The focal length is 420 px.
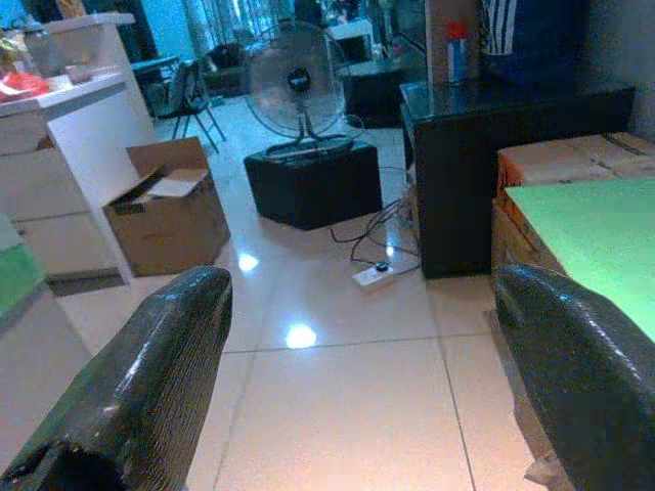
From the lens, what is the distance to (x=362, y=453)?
2.896ft

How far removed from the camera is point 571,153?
0.935 metres

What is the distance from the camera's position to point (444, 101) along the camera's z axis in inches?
43.86

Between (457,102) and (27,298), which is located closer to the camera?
(27,298)

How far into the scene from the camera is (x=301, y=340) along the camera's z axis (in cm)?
118.0

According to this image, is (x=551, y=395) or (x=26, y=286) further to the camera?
(x=26, y=286)

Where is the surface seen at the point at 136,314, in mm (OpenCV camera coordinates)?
(-36, 12, 77)

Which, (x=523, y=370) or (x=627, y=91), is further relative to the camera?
(x=627, y=91)

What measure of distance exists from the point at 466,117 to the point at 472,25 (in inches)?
15.77

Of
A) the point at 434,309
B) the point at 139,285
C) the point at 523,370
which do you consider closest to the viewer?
the point at 523,370

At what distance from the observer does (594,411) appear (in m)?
0.068

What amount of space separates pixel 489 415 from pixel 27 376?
0.852 metres

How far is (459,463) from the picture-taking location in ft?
2.752

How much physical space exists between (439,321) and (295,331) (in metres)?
0.412

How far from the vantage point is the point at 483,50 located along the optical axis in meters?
1.224

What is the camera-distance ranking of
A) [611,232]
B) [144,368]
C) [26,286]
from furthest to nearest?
[611,232] > [26,286] > [144,368]

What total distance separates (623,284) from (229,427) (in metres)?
0.853

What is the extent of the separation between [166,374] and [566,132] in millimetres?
1161

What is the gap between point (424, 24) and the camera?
1277 millimetres

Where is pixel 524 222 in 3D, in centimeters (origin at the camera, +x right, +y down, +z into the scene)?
(31.5, -4.1, 68.6)

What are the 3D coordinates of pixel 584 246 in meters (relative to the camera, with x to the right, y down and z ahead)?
(0.354, -0.002, 0.584)

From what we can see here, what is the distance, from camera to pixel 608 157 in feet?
2.951

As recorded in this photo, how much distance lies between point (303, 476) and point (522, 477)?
1.421ft
